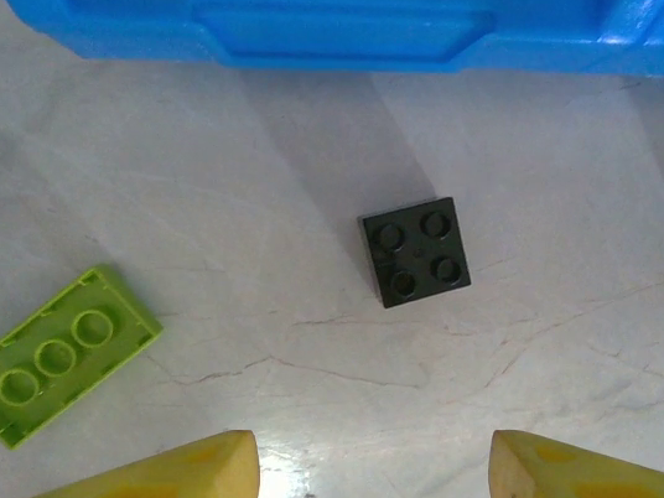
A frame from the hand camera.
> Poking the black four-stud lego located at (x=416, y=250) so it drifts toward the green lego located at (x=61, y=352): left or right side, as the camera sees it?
right
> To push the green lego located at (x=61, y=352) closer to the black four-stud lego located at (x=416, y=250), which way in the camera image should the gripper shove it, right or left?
right
